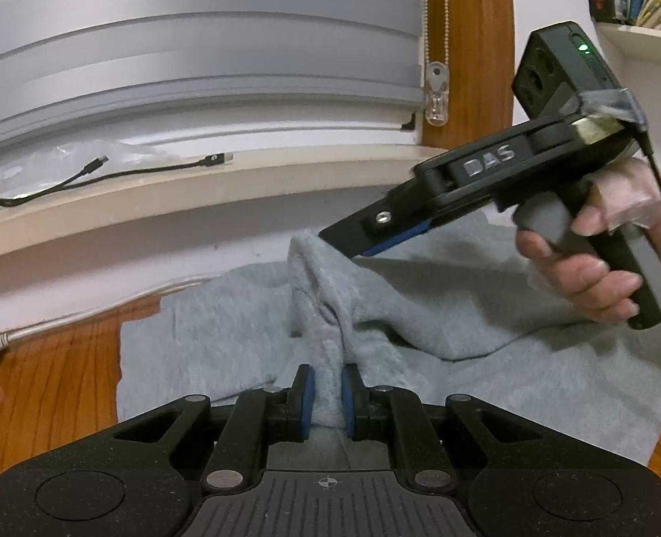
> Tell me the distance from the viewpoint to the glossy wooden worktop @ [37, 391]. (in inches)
Approximately 7.1 inches
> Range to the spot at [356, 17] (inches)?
Approximately 14.4 inches
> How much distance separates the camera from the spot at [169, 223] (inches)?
Approximately 11.8 inches
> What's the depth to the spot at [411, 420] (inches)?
Approximately 3.3 inches
